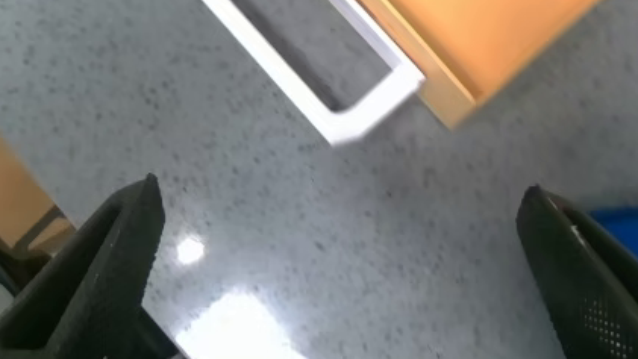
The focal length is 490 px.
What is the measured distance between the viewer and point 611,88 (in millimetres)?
291

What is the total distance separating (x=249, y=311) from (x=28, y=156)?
17.4 cm

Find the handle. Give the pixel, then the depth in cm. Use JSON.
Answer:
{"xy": [306, 49], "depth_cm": 30.5}

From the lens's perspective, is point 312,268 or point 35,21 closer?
point 312,268

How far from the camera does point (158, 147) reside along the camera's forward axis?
0.31 metres

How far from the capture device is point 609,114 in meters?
0.29

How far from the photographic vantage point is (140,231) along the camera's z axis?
110 millimetres

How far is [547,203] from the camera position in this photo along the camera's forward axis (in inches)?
4.39

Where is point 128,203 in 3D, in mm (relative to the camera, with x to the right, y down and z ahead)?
(-43, 5, 109)

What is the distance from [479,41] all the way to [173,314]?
0.24m

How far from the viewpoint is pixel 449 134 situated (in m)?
0.29

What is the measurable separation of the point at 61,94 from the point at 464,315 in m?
0.28

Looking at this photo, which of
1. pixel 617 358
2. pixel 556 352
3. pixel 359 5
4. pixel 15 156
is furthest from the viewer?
pixel 15 156

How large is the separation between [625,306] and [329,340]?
0.732 feet

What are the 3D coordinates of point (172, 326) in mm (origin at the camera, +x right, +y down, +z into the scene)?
(-91, 91, 296)

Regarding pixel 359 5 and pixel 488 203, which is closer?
pixel 359 5

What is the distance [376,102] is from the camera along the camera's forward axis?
26.2 centimetres

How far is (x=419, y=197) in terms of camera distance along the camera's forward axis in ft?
0.96
